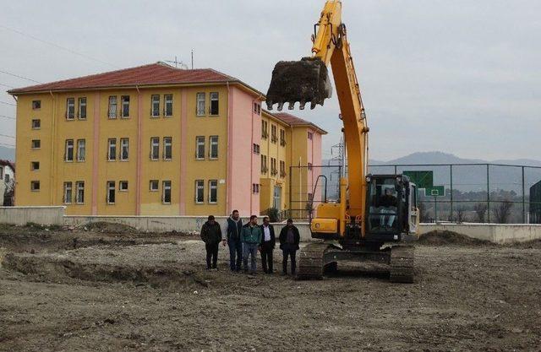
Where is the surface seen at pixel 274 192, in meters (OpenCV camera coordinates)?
(0.30, 1.27, 53.59)

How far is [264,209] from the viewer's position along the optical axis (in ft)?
169

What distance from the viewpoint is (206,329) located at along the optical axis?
398 inches

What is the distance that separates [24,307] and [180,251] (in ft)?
45.9

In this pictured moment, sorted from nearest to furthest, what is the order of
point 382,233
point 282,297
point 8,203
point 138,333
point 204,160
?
point 138,333 → point 282,297 → point 382,233 → point 204,160 → point 8,203

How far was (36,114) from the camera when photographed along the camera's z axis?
48281 mm

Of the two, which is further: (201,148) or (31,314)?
(201,148)

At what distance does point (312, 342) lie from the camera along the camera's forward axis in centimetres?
934

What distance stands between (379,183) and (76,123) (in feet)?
112

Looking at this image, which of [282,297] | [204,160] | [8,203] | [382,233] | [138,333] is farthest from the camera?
[8,203]

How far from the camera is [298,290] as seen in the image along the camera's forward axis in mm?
15320

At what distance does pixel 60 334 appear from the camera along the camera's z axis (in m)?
9.50

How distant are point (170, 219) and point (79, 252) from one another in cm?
1604

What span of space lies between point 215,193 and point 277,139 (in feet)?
49.8

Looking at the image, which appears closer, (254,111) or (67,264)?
(67,264)

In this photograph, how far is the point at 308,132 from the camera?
64125 mm

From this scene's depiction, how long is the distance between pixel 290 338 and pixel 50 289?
6.92 metres

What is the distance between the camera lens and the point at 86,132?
4694 centimetres

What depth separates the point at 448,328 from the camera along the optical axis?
10562 mm

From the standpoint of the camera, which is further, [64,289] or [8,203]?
[8,203]

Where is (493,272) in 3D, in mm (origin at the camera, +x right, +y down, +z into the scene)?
(6566, 2841, 20031)

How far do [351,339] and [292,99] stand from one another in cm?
542

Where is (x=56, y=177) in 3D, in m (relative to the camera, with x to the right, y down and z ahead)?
(-14.91, 0.12, 47.28)
